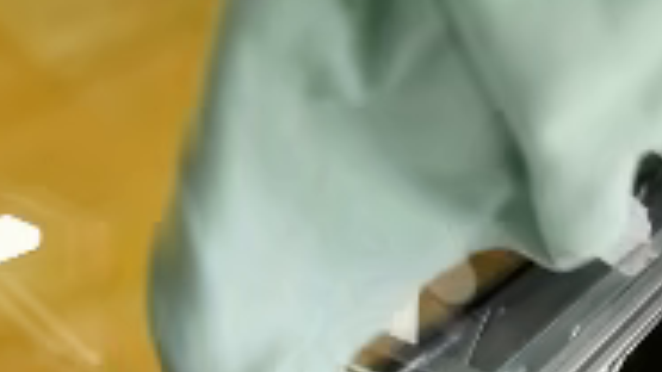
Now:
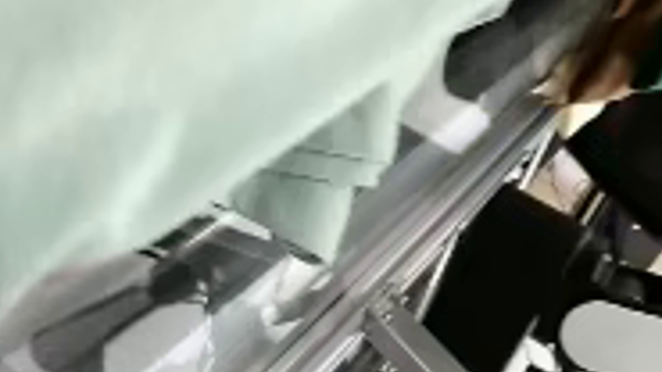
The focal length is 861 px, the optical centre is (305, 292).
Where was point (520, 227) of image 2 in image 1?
out of view
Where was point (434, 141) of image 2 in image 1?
[608, 273]
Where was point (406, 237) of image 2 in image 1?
[574, 361]
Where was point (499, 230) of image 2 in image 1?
out of view
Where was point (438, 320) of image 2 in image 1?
out of view
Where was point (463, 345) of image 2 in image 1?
out of view
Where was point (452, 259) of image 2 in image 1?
out of view
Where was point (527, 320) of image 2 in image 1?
out of view
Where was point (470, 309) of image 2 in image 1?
out of view
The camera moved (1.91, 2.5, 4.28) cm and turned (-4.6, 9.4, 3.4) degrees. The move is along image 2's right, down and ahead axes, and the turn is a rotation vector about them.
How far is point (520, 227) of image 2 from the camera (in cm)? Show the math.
Same point in image 1: out of view, so can't triangulate
Depth ≈ 60.1 cm
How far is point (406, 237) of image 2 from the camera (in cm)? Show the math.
Same point in image 1: (574, 361)
Lens distortion: small
With the camera's turn undone = (574, 361) rotated by (4.6, -9.4, -3.4) degrees = (426, 279)
Parallax in y = 279 − 237 = 42 px
Pixels from centre = 279 − 292 = -13 px
Depth = (focal length × move down − pixels from centre × move ahead) / parallax = (861 × 2.5 − (-13) × 4.28) / 42 = (2152.5 − (-55.64)) / 42 = 2208.14 / 42 = 52.6 cm
